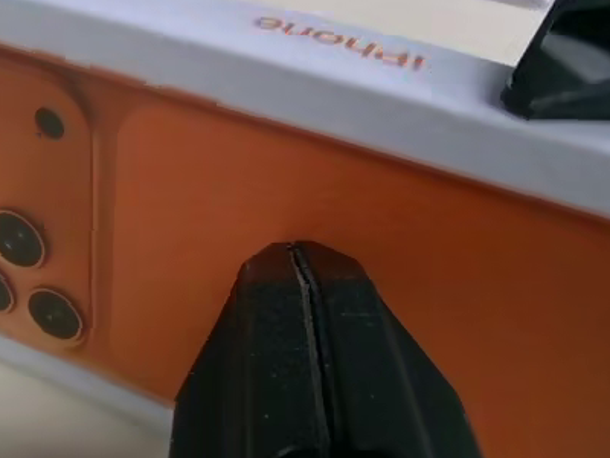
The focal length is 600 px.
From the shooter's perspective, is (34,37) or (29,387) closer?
(34,37)

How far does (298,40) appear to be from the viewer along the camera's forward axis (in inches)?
3.90

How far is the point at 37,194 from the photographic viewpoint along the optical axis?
0.114 metres

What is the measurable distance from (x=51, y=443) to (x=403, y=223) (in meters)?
0.092

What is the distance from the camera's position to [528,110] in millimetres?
86

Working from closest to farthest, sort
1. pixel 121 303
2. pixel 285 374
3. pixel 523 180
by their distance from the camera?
pixel 285 374 < pixel 523 180 < pixel 121 303

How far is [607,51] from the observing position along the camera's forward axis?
0.091 metres

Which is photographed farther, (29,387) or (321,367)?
(29,387)

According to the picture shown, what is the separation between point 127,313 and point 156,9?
61 mm

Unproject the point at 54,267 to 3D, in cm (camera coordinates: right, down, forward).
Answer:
(-5.3, 0.8, 12.2)

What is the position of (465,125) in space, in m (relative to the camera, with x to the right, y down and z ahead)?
(0.022, -0.014, 0.087)

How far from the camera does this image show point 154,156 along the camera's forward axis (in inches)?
4.02

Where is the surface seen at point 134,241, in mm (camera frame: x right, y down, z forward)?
(-33, 3, 112)

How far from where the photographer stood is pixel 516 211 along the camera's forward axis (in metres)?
0.090

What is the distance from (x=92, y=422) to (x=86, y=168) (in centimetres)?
6.3

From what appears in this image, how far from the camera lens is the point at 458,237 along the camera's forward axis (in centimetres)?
9.4

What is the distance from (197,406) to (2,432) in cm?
9.0

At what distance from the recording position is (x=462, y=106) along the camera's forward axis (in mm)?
87

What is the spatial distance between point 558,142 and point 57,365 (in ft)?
0.382

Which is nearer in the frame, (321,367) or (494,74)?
(321,367)

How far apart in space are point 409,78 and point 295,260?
0.108 ft

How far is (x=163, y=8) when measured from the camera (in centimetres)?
10.1

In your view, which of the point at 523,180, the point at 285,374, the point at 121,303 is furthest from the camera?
the point at 121,303
